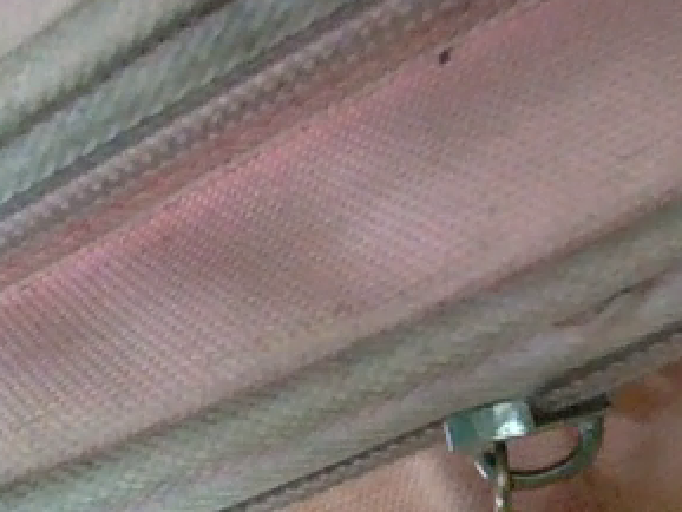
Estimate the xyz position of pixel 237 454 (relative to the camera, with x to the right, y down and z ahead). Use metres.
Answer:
(-0.010, 0.020, 0.097)

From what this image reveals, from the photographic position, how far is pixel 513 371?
0.094m

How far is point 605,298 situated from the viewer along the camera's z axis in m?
0.090

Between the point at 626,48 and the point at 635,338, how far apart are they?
1.17 inches

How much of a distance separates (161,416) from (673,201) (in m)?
0.057

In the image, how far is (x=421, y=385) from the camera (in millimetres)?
96

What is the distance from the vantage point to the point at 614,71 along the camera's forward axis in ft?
0.303

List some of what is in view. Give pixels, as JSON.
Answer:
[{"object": "metal zip slider", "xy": [522, 430]}]

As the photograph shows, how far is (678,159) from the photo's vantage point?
0.088m

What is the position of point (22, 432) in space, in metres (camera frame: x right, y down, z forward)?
(-0.034, 0.019, 0.105)

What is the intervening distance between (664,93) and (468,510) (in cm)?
5.0

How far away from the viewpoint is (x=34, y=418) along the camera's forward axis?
105mm

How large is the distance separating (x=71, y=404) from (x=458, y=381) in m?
0.042

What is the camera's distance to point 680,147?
88 millimetres

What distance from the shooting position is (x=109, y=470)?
10.0 centimetres
